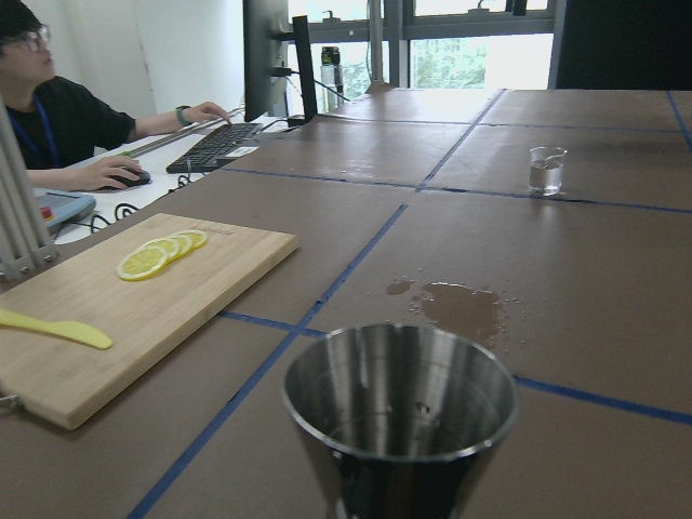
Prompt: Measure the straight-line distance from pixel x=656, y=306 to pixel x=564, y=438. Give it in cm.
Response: About 20.8 centimeters apart.

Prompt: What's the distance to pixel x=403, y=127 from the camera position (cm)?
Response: Maybe 114.2 centimeters.

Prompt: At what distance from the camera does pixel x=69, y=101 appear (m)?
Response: I'd estimate 1.501 meters.

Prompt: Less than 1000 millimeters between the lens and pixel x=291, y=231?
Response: yep

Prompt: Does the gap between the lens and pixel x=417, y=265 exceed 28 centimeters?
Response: yep

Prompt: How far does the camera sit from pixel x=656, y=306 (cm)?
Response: About 47.9 centimeters.

